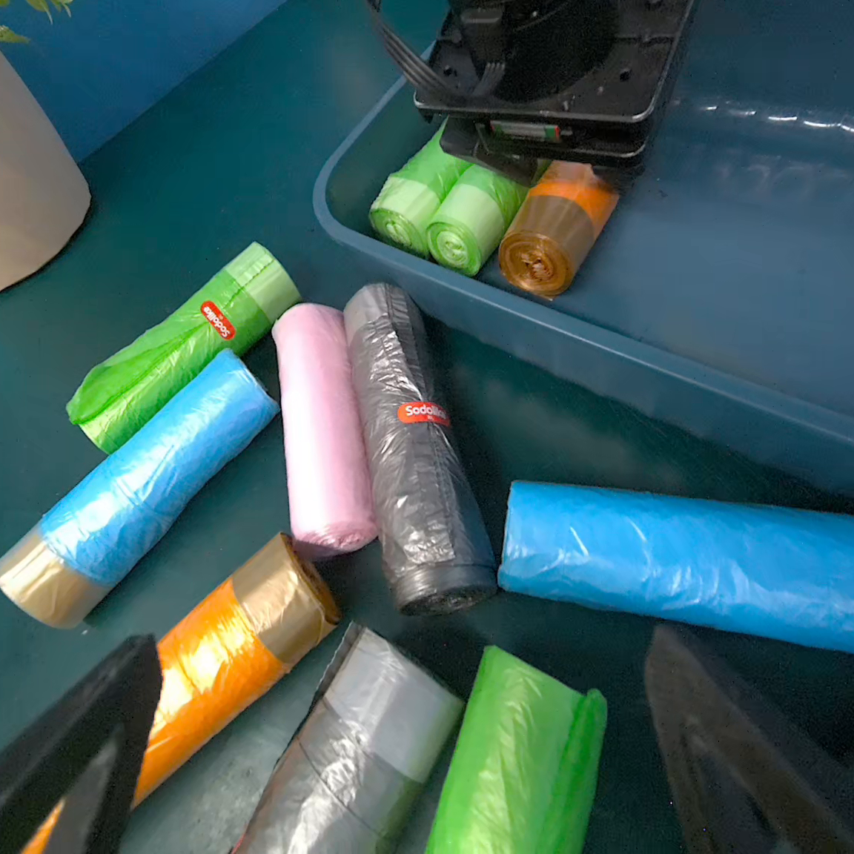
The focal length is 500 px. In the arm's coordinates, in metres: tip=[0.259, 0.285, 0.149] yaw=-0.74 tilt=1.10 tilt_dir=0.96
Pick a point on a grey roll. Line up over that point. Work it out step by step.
Grey roll: at (363, 749)
Going straight down, the gripper lands at: (465, 722)
Gap right in the picture: about -0.035 m
Gap up in the picture: about -0.008 m
Picture right, in the arm's axes = (cos(yaw), sin(yaw)) = (cos(-0.74), sin(-0.74)) = (0.738, -0.674)
Picture up, in the arm's axes = (-sin(yaw), cos(yaw)) = (0.674, 0.738)
Move = gap right * picture right + gap up * picture up = -0.035 * (0.738, -0.674) + (-0.008) * (0.674, 0.738) = (-0.031, 0.018) m
New position = tip + move = (0.259, 0.285) + (-0.031, 0.018) = (0.228, 0.303) m
Distance to move = sqrt((-0.031)^2 + 0.018^2) = 0.036 m
Lined up before the move (within 0.02 m)? 0.036 >= 0.02, so no
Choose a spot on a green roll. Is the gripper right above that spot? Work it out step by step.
Green roll: at (518, 749)
Going straight down, the gripper lands at: (465, 722)
Gap right in the picture: about 0.017 m
Gap up in the picture: about -0.007 m
Picture right, in the arm's axes = (cos(yaw), sin(yaw)) = (cos(-0.74), sin(-0.74)) = (0.738, -0.674)
Picture up, in the arm's axes = (-sin(yaw), cos(yaw)) = (0.674, 0.738)
Move = gap right * picture right + gap up * picture up = 0.017 * (0.738, -0.674) + (-0.007) * (0.674, 0.738) = (0.008, -0.017) m
New position = tip + move = (0.259, 0.285) + (0.008, -0.017) = (0.267, 0.268) m
Distance to move = sqrt(0.008^2 + (-0.017)^2) = 0.019 m
Lined up (within 0.02 m)? 0.019 < 0.02, so yes
